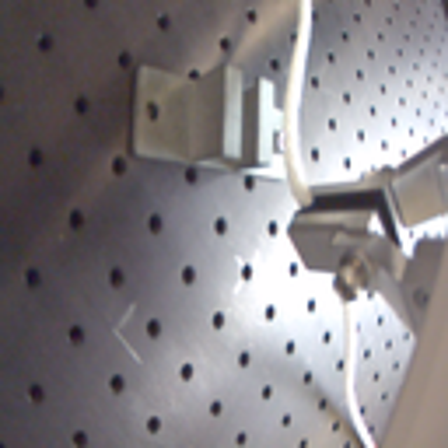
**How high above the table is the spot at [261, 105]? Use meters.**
0.027

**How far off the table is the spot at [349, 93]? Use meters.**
0.000

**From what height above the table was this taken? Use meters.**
0.144

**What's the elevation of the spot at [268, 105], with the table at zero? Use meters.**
0.028

